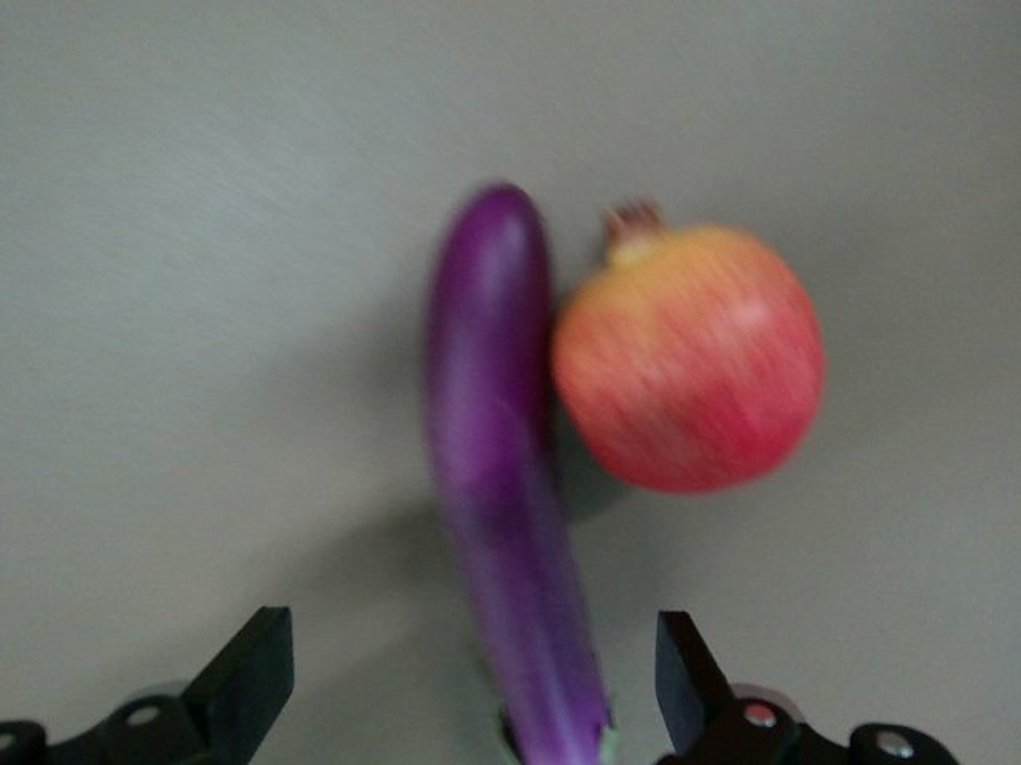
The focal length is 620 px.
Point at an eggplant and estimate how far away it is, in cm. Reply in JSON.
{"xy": [503, 464], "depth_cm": 17.9}
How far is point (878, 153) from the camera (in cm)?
22.0
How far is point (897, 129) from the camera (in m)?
0.220
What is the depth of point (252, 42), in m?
0.183
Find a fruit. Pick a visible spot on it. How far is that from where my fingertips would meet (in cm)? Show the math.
Where the fingertips would meet: at (476, 622), depth ≈ 16.4 cm
Fruit: at (691, 359), depth ≈ 15.5 cm
Forward = object depth − fingertip depth = 15.5 − 16.4 = -0.9 cm
Right of the fingertips ≈ 5.5 cm
Down from the fingertips ≈ -7.0 cm
Total distance = √(forward² + right² + down²) = √((-0.9)² + 5.5² + (-7.0)²) = 8.9 cm
